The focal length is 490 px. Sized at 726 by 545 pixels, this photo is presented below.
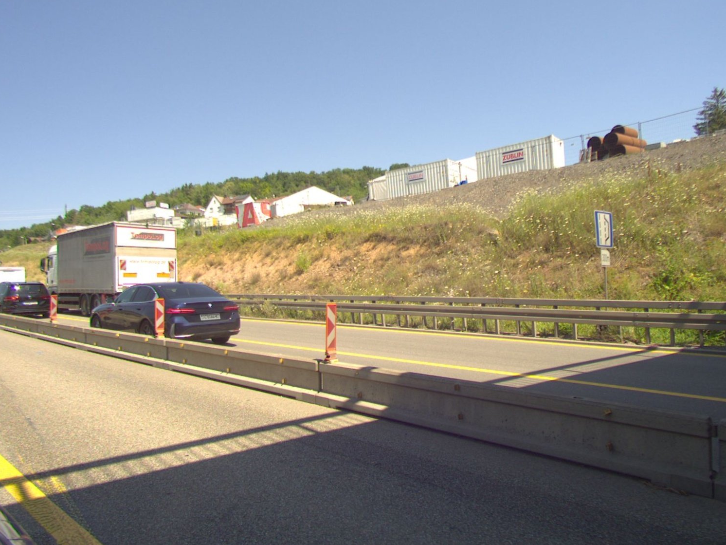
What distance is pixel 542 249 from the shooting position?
17298 millimetres

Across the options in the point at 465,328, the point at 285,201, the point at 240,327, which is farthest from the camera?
the point at 285,201

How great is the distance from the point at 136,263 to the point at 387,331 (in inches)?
472

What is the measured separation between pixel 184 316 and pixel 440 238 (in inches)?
534

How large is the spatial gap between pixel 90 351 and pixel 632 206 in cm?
1722

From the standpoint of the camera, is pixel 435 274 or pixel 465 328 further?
pixel 435 274

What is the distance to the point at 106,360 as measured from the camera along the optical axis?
32.2 feet

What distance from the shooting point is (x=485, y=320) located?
14.0 metres

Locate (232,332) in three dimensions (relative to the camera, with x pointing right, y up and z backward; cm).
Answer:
(-274, -123, -1038)

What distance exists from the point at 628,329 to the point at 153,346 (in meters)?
9.98

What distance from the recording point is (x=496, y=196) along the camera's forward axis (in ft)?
105

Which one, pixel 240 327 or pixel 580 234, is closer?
pixel 240 327

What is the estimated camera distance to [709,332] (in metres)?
11.2

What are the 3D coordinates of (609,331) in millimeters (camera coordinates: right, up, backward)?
(5587, -1309, -10757)

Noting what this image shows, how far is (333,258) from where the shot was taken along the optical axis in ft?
85.1

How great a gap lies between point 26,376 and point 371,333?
7.79 metres

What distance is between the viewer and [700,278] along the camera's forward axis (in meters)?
12.9

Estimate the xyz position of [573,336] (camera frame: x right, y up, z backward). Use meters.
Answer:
(4.92, -1.45, -11.09)

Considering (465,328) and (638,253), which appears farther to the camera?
(638,253)

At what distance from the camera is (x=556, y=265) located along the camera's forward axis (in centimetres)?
1647

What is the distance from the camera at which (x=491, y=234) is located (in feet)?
67.7

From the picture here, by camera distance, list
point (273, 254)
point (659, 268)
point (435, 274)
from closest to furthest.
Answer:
point (659, 268), point (435, 274), point (273, 254)

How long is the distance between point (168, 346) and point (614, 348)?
850cm
